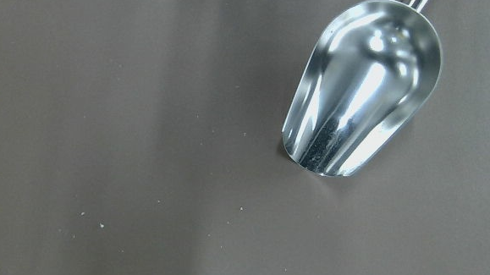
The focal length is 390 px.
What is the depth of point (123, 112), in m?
0.339
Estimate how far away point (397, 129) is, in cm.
31.3
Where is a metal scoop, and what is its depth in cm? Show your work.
Pixel: (362, 89)
Endpoints: (348, 9), (432, 92)
Apparent size = √((432 - 348)² + (92 - 9)²) = 118 px
Actual size ≈ 9.1 cm
Depth = focal length · actual size / apparent size = 390 · 9.1 / 118 = 30.1 cm
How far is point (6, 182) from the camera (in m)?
0.332
